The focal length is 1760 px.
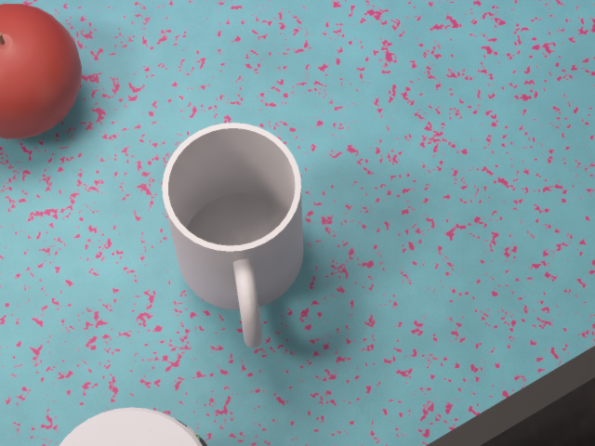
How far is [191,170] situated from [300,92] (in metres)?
0.114

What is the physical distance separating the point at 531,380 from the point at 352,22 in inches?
9.44

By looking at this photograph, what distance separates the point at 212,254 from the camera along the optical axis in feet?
2.944

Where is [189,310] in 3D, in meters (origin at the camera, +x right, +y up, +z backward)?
(-0.060, -0.049, -0.978)

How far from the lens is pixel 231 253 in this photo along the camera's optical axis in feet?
2.926

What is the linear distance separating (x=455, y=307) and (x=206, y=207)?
0.151 meters

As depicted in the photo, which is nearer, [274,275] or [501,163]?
[274,275]

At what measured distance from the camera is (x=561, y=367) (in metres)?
0.786

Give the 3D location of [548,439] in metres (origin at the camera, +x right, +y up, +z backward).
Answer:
(0.124, -0.106, -0.863)

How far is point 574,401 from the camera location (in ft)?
2.659

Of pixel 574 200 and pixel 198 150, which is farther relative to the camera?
pixel 574 200

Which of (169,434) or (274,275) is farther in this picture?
(274,275)

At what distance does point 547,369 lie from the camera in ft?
3.158

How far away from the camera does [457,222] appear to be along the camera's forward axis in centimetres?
99.4

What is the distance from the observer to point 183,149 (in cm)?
91.0

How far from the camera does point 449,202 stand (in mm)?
999

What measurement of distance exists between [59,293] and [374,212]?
0.183 meters
